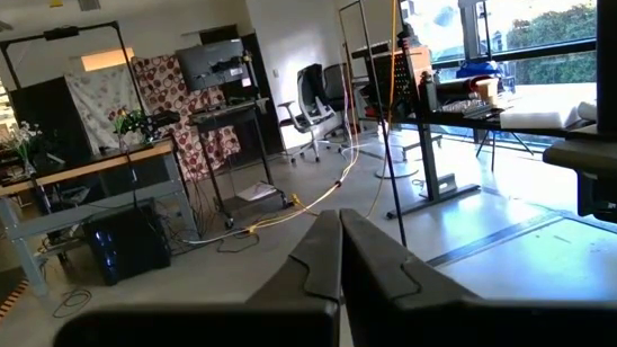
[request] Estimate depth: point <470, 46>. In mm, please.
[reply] 3182 millimetres
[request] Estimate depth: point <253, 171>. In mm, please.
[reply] 4158 millimetres
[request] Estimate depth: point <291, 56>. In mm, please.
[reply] 4502 millimetres
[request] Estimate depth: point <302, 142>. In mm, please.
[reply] 4689 millimetres
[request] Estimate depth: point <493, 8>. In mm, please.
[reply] 2941 millimetres
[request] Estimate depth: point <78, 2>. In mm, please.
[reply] 3858 millimetres
